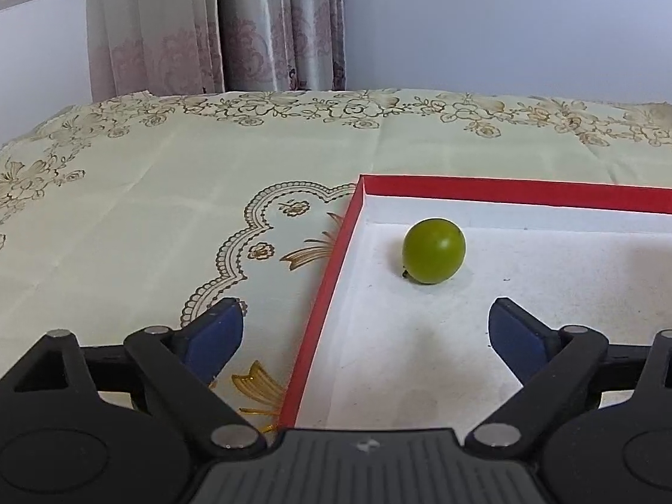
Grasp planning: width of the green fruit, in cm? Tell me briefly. The true width of the green fruit is 3.4 cm.
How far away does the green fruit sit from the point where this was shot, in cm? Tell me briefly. From the viewpoint of this photo, the green fruit is 22.9 cm away.
